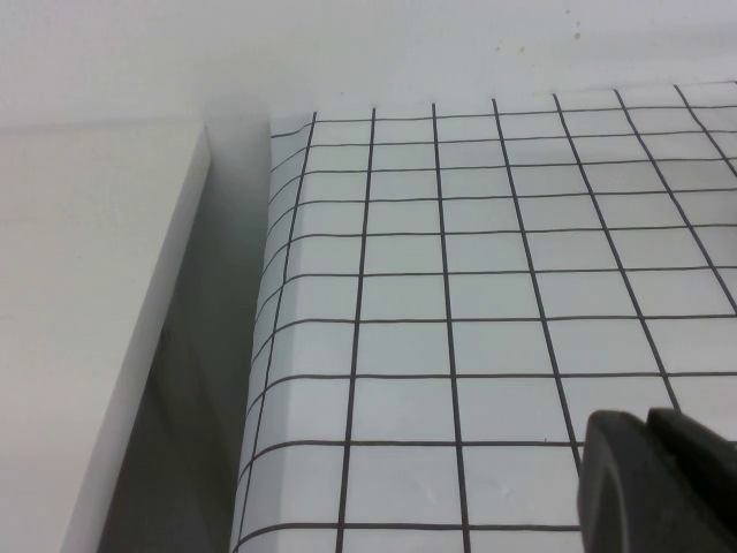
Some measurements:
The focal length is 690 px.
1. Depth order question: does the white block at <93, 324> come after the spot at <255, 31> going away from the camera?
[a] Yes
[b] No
[b]
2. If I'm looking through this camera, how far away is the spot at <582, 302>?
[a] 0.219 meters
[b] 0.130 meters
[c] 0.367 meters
[c]
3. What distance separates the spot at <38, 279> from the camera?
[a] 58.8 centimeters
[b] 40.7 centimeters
[b]
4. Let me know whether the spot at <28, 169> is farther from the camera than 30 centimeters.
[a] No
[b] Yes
[b]
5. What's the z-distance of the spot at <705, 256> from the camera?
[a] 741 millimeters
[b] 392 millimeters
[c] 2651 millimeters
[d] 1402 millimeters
[b]
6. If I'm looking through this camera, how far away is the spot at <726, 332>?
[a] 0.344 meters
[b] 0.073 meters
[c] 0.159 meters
[a]
